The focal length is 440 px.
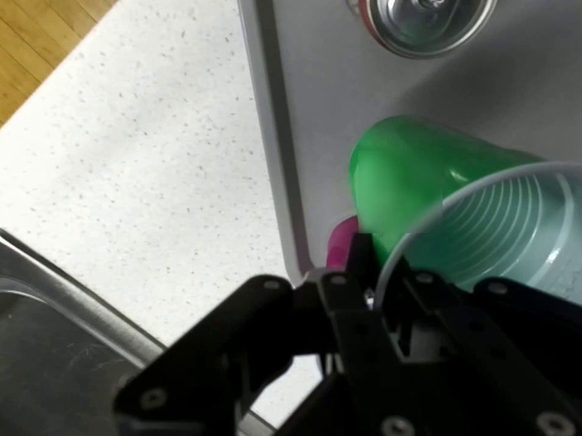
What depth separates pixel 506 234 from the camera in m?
0.187

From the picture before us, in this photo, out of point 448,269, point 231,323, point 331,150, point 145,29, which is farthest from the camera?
point 331,150

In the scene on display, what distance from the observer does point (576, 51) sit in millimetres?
285

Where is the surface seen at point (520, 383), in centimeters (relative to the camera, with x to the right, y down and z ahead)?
(4.1, 3.0, 8.1)

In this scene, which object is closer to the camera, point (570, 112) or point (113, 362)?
point (570, 112)

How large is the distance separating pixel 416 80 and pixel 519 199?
13.9cm

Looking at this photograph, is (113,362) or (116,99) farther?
(113,362)

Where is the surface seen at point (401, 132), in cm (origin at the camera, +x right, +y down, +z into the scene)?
(4.7, -3.7, 19.2)

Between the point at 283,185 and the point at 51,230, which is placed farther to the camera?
the point at 51,230

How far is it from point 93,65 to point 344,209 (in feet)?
0.673

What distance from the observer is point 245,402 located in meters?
0.107

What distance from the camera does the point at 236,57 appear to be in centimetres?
29.4

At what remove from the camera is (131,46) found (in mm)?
292

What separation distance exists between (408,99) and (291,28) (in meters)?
0.091

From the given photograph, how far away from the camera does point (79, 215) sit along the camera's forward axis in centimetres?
36.0

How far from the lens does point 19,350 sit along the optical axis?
45.0 cm

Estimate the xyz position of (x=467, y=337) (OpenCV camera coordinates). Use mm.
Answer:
(38, 26, 96)

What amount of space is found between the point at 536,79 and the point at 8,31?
1.182m

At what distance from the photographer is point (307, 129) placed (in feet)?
1.027

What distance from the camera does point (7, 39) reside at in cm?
106.3

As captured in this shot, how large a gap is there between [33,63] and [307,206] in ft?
3.467

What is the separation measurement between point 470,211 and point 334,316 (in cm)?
12.4

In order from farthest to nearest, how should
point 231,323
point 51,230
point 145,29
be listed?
point 51,230
point 145,29
point 231,323
